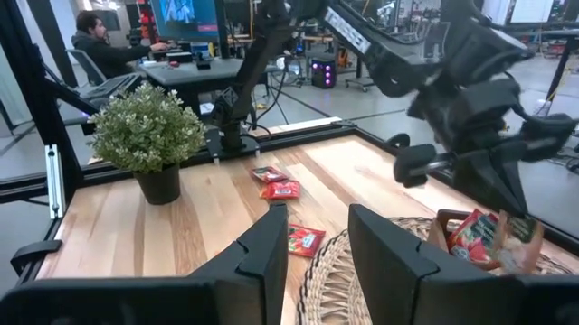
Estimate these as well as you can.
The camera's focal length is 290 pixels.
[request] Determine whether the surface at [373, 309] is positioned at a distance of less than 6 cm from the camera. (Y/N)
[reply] N
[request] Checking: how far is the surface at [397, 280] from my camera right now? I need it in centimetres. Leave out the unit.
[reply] 6.9
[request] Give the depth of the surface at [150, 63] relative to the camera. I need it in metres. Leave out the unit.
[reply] 1.407
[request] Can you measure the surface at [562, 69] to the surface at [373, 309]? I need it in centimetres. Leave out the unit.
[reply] 391.0
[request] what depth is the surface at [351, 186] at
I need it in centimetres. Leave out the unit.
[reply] 61.5
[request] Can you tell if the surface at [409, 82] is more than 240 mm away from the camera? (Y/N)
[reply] Y
